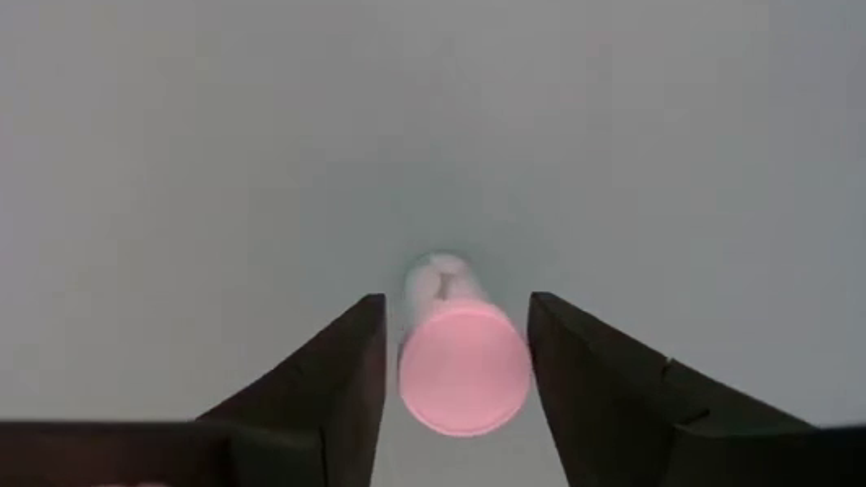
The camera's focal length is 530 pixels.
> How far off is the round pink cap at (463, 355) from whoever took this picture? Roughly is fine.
Approximately 10 cm
